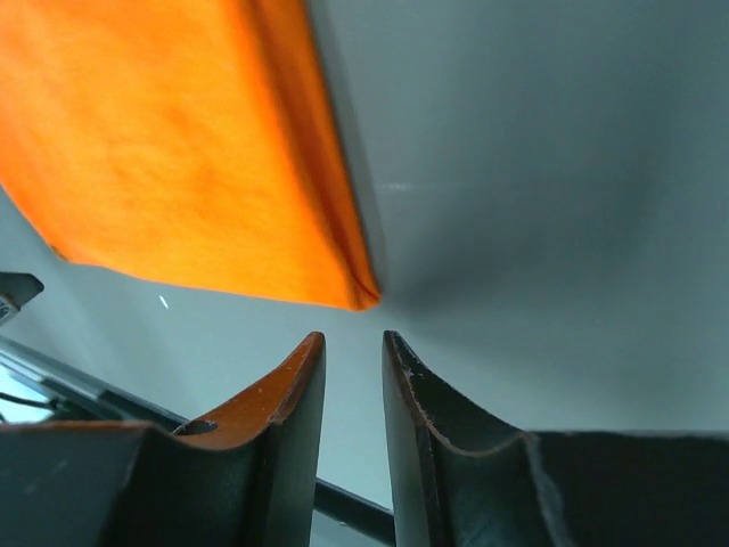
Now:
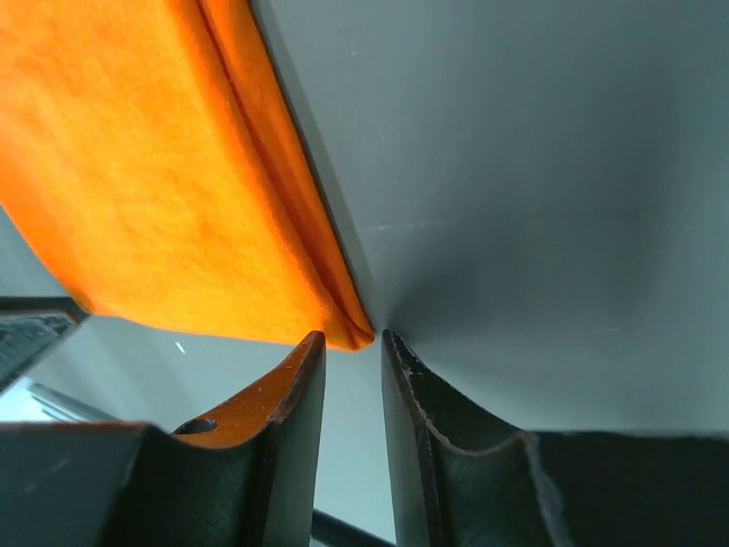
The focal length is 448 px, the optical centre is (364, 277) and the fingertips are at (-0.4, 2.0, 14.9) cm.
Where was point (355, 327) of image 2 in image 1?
[363, 288]
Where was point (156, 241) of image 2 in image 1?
[151, 186]
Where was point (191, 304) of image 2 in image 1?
[187, 256]
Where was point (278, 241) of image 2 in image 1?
[292, 192]
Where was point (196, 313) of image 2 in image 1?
[191, 266]
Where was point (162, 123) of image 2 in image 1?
[172, 57]
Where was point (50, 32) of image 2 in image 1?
out of view
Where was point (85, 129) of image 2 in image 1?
[80, 57]
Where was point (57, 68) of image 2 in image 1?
out of view
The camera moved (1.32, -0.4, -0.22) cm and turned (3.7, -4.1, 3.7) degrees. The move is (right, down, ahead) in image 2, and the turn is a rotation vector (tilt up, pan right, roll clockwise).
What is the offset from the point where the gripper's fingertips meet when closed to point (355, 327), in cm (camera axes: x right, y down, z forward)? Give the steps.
Same point in image 1: (363, 288)
Lens distortion: small
Without the rotation = (363, 288) rotated by (-3.7, 4.1, -3.7) degrees = (397, 316)
Disparity in x = 397 - 355 = 42 px
Pixels from centre = 397 - 364 = 33 px
Depth = (focal length × move right - pixels from centre × move ahead) / disparity = (448 × 1.32 - 33 × (-0.22)) / 42 = (591.36 - (-7.26)) / 42 = 598.62 / 42 = 14.3 cm
Right of the camera = (x - centre x) × depth / focal length = (355 - 364) × 14.3 / 448 = -0.3 cm
Down from the camera = (y - centre y) × depth / focal length = (327 - 277) × 14.3 / 448 = 1.6 cm
From the fingertips = (right, down, depth) - fingertips = (-0.3, 1.6, 14.3) - (-0.4, 2.0, 14.9) = (0.1, -0.4, -0.6) cm
Between the fingers? yes
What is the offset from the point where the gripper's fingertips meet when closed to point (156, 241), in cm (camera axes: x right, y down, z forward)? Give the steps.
Same point in image 1: (151, 186)
Lens distortion: small
Without the rotation = (151, 186) rotated by (-3.7, 4.1, -3.7) degrees = (187, 230)
Disparity in x = 187 - 156 = 31 px
Pixels from centre = 187 - 364 = -177 px
Depth = (focal length × move right - pixels from centre × move ahead) / disparity = (448 × 1.32 - (-177) × (-0.22)) / 31 = (591.36 - 38.94) / 31 = 552.42 / 31 = 17.8 cm
Right of the camera = (x - centre x) × depth / focal length = (156 - 364) × 17.8 / 448 = -8.3 cm
Down from the camera = (y - centre y) × depth / focal length = (241 - 277) × 17.8 / 448 = -1.4 cm
From the fingertips = (right, down, depth) - fingertips = (-8.3, -1.4, 17.8) - (-0.4, 2.0, 14.9) = (-7.9, -3.4, 2.9) cm
Between the fingers? no
